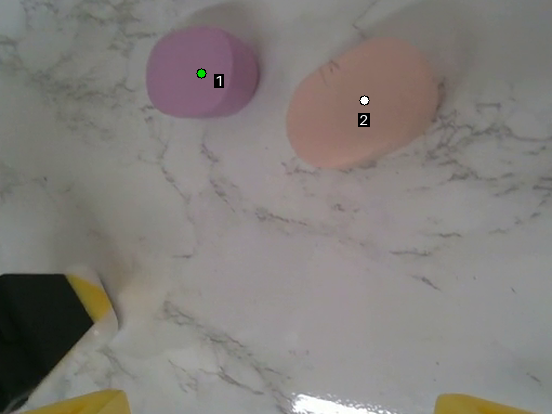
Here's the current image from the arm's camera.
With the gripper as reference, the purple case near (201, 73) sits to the left.
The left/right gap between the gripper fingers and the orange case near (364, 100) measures 2.9 cm to the right.
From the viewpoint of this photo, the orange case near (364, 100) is 15.6 cm away.
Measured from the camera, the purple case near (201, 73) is 19.9 cm away.
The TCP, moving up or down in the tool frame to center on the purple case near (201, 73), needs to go 5.8 cm up.
